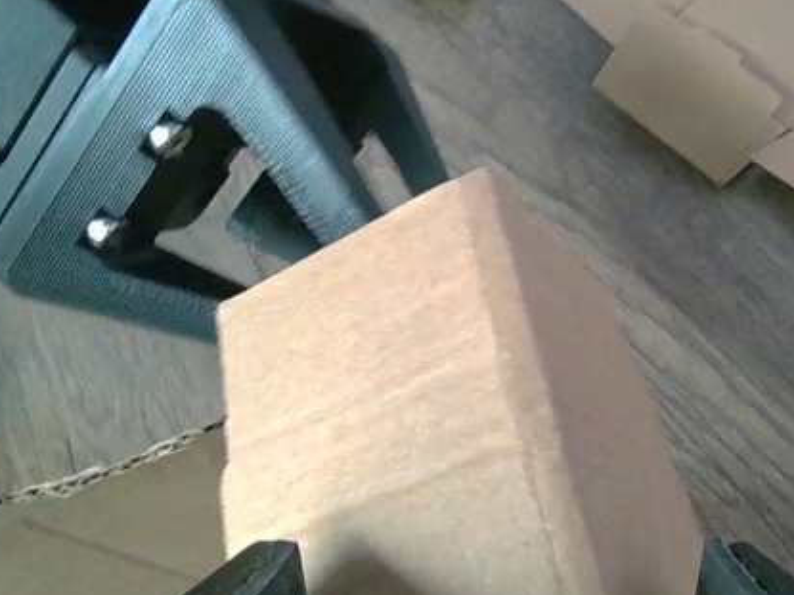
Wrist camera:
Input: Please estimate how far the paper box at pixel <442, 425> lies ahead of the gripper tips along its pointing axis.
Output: Around 0.9 centimeters
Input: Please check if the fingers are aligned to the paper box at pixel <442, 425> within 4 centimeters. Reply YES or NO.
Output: YES
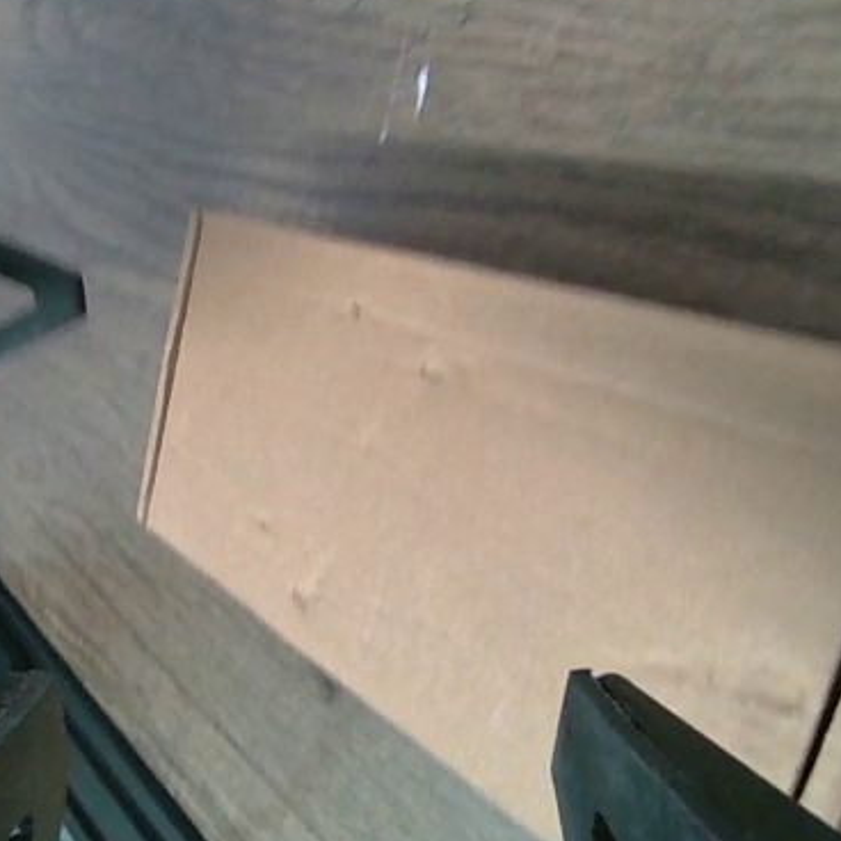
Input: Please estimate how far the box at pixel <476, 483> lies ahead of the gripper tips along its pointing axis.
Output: Around 7.3 centimeters
